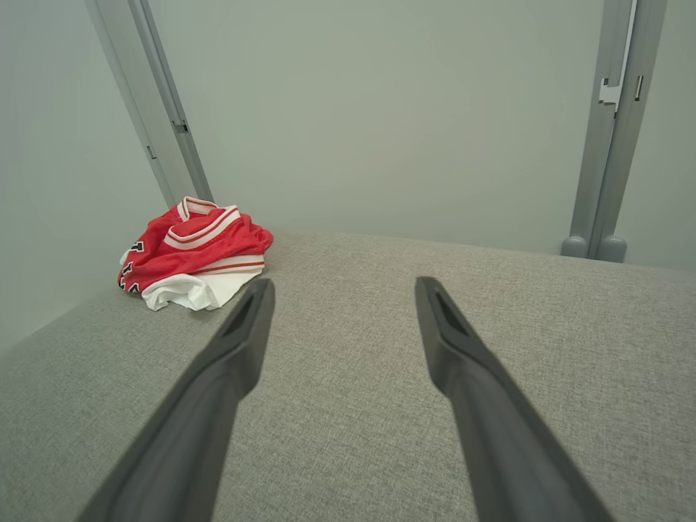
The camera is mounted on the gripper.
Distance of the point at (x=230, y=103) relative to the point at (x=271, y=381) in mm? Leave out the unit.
720
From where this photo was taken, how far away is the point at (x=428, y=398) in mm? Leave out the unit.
225
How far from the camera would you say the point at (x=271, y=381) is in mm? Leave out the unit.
259
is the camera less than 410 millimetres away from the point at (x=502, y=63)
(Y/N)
N.
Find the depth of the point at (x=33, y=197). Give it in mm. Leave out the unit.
622
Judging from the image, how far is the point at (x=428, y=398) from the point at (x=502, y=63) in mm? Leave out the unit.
529
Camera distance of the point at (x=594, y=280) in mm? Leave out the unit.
323
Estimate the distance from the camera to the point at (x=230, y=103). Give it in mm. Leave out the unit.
785
